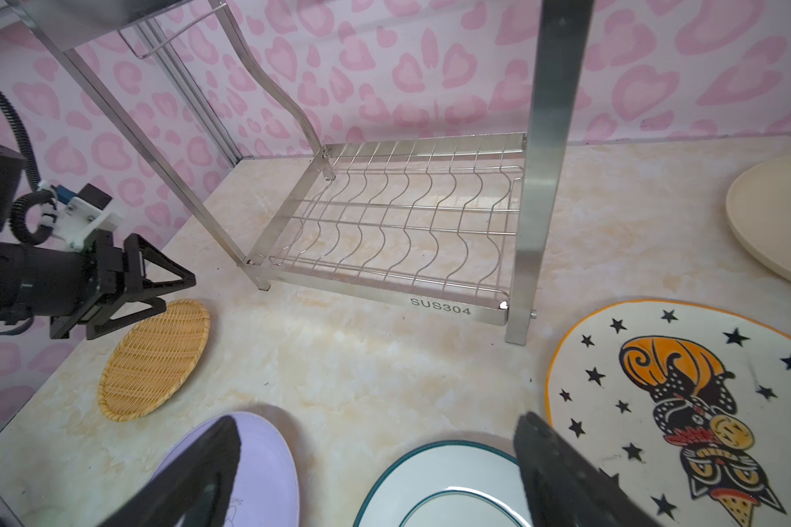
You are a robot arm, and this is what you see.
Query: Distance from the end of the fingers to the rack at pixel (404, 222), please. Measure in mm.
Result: 414 mm away.
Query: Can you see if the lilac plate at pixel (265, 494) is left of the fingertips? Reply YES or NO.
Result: YES.
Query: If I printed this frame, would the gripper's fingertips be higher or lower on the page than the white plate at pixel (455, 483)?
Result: The gripper's fingertips are higher in the frame.
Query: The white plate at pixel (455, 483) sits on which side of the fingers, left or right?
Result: My answer: right.
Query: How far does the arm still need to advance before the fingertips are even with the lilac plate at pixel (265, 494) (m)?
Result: Around 0.113 m forward.
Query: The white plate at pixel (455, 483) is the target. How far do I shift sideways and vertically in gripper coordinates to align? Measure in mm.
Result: Move the gripper 74 mm right and 197 mm down.
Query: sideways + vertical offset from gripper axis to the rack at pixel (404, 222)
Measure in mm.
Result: The in-plane displacement from the gripper axis to the rack at pixel (404, 222) amounts to 56 mm right and 78 mm down.
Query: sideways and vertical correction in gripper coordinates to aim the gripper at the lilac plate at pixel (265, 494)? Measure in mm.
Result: You'd move 109 mm left and 251 mm down.
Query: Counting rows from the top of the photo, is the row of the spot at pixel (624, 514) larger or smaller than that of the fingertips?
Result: The row number is larger for the spot at pixel (624, 514).
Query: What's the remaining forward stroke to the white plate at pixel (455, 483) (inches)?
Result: 3.6 in forward.
